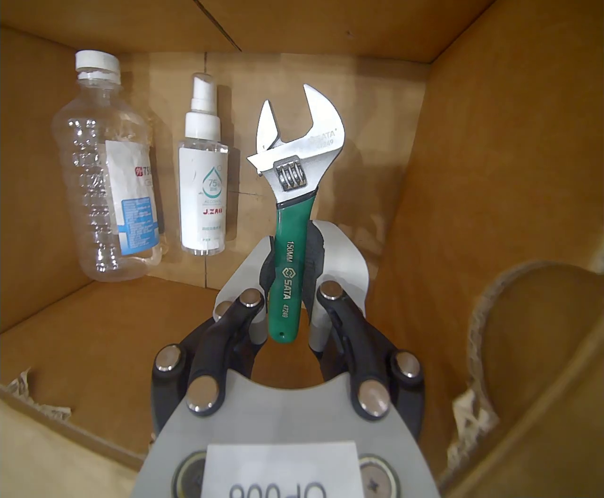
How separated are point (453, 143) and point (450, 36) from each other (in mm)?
62

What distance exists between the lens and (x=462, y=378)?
0.079m

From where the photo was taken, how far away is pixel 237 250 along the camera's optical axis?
22.8 cm

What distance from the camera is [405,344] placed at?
0.132 metres

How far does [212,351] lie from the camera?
69mm

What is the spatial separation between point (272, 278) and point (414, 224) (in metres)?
0.103

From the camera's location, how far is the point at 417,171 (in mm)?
155

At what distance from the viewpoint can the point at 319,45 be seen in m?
0.147

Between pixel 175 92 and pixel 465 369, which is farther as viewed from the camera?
pixel 175 92

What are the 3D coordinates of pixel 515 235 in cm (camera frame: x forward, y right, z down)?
(6.7, 7.3, -0.2)

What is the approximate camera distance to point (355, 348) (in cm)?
6.9

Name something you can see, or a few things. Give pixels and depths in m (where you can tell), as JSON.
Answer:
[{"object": "spray bottle", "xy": [202, 189], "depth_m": 0.177}, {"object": "wrench", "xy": [296, 155], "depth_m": 0.097}, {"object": "clear bottle", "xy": [106, 165]}]

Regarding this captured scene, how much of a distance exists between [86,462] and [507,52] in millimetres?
271

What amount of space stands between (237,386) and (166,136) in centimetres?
22.0

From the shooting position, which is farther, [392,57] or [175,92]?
[175,92]

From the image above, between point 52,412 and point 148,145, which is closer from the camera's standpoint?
point 52,412

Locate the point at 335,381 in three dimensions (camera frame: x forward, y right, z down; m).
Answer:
(0.061, 0.012, 0.039)

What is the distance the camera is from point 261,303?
0.085 metres
